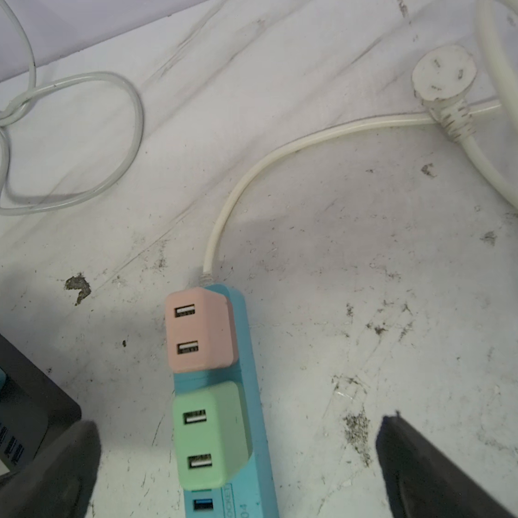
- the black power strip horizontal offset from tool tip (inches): left by 6.0
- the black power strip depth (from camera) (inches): 9.4
